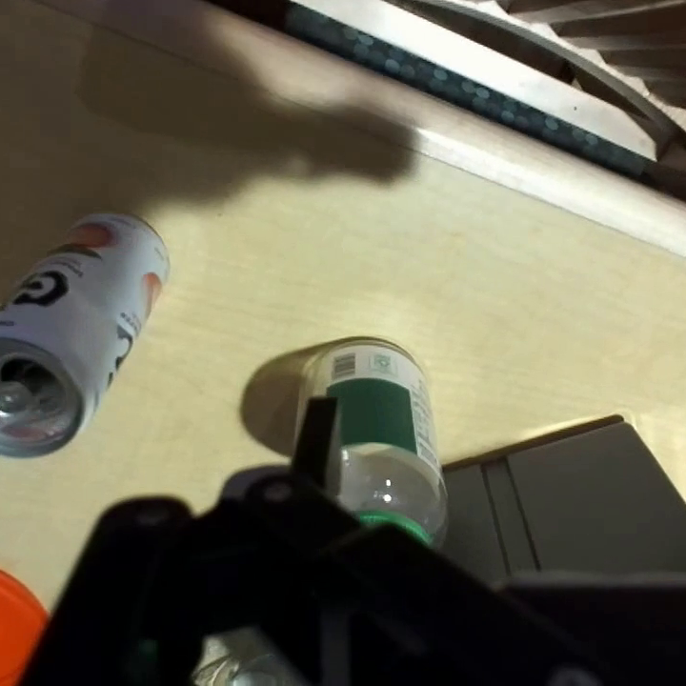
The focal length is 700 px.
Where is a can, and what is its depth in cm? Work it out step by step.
Location: (24, 374)
Opposite edges: (14, 290), (108, 386)
Size in pixels = √((108 − 14)² + (386 − 290)²) = 134 px
Actual size ≈ 5.2 cm
Depth = focal length × actual size / size in pixels = 700 × 5.2 / 134 = 27.2 cm
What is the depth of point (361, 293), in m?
0.418
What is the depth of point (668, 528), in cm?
37.8
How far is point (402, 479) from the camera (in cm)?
33.7
